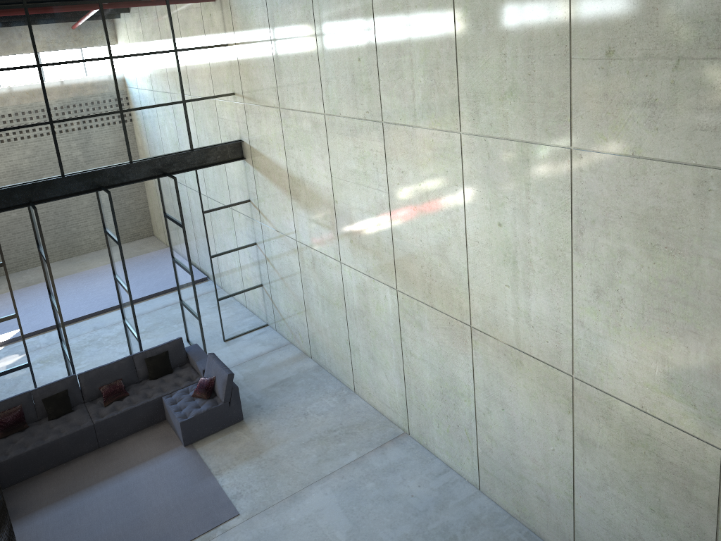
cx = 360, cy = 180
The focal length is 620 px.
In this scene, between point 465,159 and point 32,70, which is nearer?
point 465,159

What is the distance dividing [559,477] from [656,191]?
3452 mm

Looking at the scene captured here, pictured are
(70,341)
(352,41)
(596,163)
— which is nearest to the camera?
(596,163)

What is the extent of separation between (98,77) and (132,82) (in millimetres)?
546

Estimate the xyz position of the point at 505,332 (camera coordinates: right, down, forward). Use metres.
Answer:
(1.57, 1.64, 6.69)

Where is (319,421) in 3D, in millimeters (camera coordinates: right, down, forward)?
(-626, 3665, 9384)

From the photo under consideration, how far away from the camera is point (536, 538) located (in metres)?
6.97

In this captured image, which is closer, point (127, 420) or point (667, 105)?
point (667, 105)

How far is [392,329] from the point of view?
8.61 meters

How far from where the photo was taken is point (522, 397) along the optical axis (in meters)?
6.69

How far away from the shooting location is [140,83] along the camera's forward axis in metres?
10.4

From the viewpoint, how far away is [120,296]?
36.8ft

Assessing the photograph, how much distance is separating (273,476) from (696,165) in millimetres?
6655

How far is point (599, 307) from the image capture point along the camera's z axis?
18.3ft

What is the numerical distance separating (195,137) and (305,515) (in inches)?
254

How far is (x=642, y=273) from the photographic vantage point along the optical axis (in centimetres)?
513

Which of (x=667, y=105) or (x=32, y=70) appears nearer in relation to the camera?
(x=667, y=105)

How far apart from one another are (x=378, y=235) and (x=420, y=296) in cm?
103

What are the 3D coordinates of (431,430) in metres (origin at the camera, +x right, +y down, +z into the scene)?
(0.97, 3.38, 8.34)

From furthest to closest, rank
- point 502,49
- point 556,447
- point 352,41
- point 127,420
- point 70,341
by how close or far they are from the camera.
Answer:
point 70,341 → point 127,420 → point 352,41 → point 556,447 → point 502,49

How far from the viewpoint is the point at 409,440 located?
345 inches

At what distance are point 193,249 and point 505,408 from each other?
10668 mm

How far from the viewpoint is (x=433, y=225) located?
733 cm
